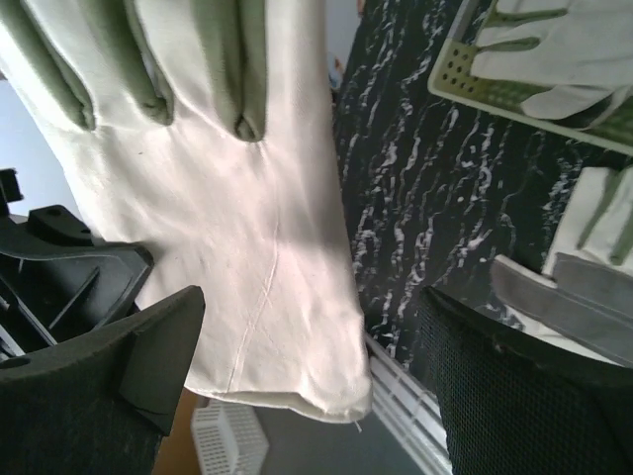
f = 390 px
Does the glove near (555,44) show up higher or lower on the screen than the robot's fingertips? In the camera image, the glove near (555,44) appears higher than the robot's fingertips.
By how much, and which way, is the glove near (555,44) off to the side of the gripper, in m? Best guess: 0.240 m to the right.
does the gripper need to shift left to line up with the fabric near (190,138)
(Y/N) Y
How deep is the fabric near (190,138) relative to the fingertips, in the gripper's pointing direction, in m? Estimated 0.059 m.
